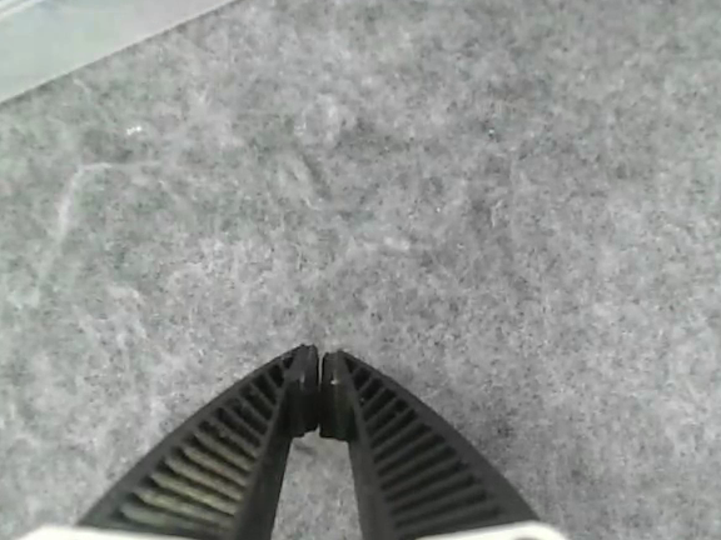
The distance between the lens and the point at (441, 496) is 3.3 in.
The point at (163, 421) has a depth from the camera of 5.2 in.
The real-world distance between the point at (441, 25) and the point at (647, 300) is approximately 3.5 in.
The z-distance from the camera to the point at (441, 25) is 5.8 in.
